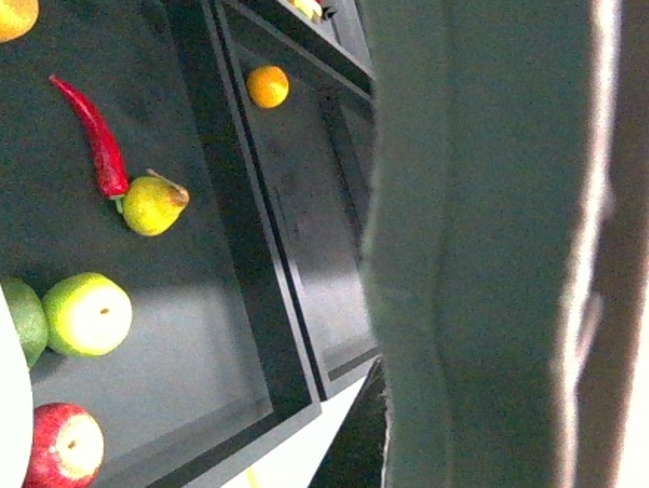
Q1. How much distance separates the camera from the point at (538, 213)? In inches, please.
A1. 2.2 in.

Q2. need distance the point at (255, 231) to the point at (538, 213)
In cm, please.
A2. 85.8 cm.

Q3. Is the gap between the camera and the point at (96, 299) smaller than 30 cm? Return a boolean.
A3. False

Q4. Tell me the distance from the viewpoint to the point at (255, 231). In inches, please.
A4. 35.6 in.

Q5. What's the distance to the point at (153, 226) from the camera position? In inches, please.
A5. 27.7 in.

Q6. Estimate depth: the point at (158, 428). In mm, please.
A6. 660 mm.

